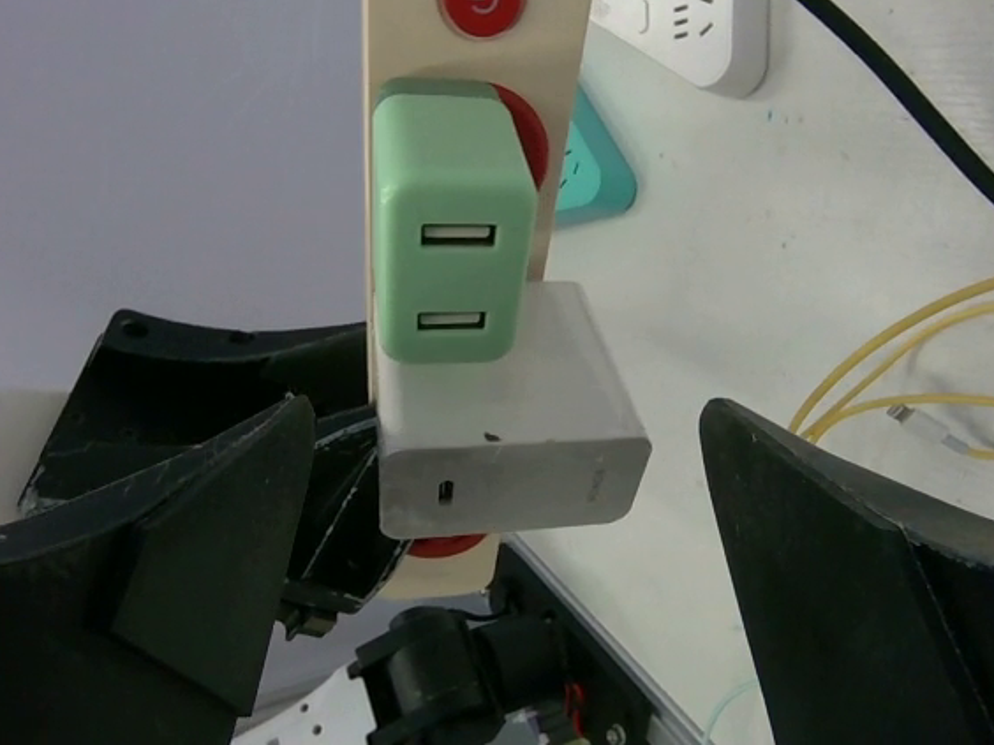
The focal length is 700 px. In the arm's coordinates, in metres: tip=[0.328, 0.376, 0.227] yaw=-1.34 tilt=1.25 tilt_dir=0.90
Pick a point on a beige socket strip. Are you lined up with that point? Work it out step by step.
Beige socket strip: pixel (404, 6)
Spot straight below the gripper: (506, 416)
Gap right in the picture ≈ 0.006 m (as if seen from straight overhead; perspective puts the point's pixel left of the landing spot)
Gap up in the picture ≈ 0.080 m
Picture right, in the arm's axes = (cos(yaw), sin(yaw)) = (cos(-1.34), sin(-1.34)) = (0.229, -0.973)
Picture up, in the arm's axes = (-sin(yaw), cos(yaw)) = (0.973, 0.229)
Move = gap right × picture right + gap up × picture up = 0.006 × (0.229, -0.973) + 0.080 × (0.973, 0.229) = (0.079, 0.012) m
Goal = tip + move = (0.328, 0.376) + (0.079, 0.012) = (0.407, 0.388) m
Distance to move = √(0.079² + 0.012²) = 0.080 m
Lined up (within 0.02 m)? 0.080 ≥ 0.02, so no
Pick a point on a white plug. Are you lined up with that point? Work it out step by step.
White plug: pixel (508, 428)
Spot straight below the gripper: (506, 416)
Gap right in the picture ≈ 0.013 m
Gap up in the picture ≈ 0.000 m
Picture right, in the arm's axes = (cos(yaw), sin(yaw)) = (cos(-1.34), sin(-1.34)) = (0.229, -0.973)
Picture up, in the arm's axes = (-sin(yaw), cos(yaw)) = (0.973, 0.229)
Move = gap right × picture right + gap up × picture up = 0.013 × (0.229, -0.973) + 0.000 × (0.973, 0.229) = (0.003, -0.013) m
Goal = tip + move = (0.328, 0.376) + (0.003, -0.013) = (0.331, 0.363) m
Distance to move = √(0.003² + (-0.013)²) = 0.013 m
Lined up (within 0.02 m)? 0.013 < 0.02, so yes
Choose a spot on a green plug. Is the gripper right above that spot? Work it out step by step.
Green plug: pixel (450, 217)
Spot straight below the gripper: (506, 416)
Gap right in the picture ≈ 0.029 m (as if seen from straight overhead; perspective puts the point's pixel left of the landing spot)
Gap up in the picture ≈ 0.038 m
Picture right, in the arm's axes = (cos(yaw), sin(yaw)) = (cos(-1.34), sin(-1.34)) = (0.229, -0.973)
Picture up, in the arm's axes = (-sin(yaw), cos(yaw)) = (0.973, 0.229)
Move = gap right × picture right + gap up × picture up = 0.029 × (0.229, -0.973) + 0.038 × (0.973, 0.229) = (0.044, -0.020) m
Goal = tip + move = (0.328, 0.376) + (0.044, -0.020) = (0.372, 0.356) m
Distance to move = √(0.044² + (-0.020)²) = 0.048 m
Lined up (within 0.02 m)? 0.048 ≥ 0.02, so no
